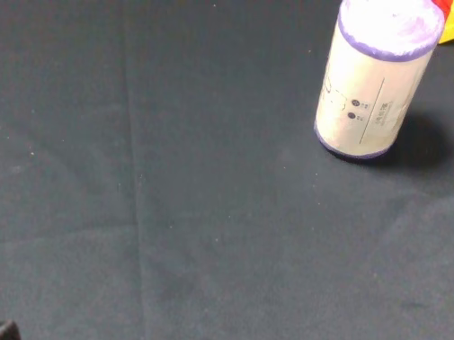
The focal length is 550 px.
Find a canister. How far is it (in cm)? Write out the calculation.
Position in the image: (375, 76)
Opposite edges: (327, 61), (419, 83)
Size in the image = √((419 − 327)² + (83 − 61)²) = 95 px
Actual size ≈ 6.2 cm
Distance from the camera = focal length × actual size ÷ size in the image = 550 × 6.2 ÷ 95 = 35.9 cm
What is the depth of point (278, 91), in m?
0.468
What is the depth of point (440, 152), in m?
0.436
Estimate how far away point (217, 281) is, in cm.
37.7
